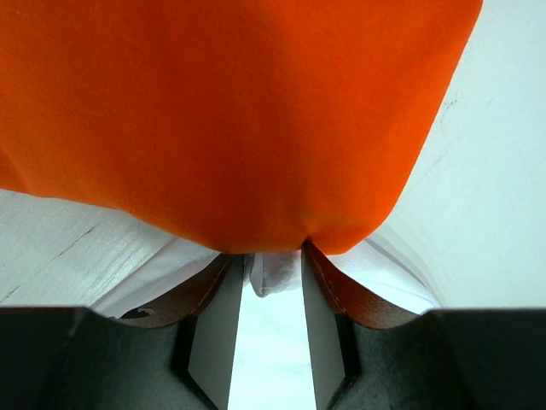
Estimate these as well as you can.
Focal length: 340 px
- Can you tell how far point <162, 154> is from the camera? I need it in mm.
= 124
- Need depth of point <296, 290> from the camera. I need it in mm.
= 181
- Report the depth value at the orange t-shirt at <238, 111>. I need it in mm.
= 128
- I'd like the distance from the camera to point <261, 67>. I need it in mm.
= 123
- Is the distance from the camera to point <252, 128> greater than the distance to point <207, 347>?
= yes
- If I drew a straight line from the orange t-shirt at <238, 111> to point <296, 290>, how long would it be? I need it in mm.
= 100
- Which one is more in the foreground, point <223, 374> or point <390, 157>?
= point <223, 374>
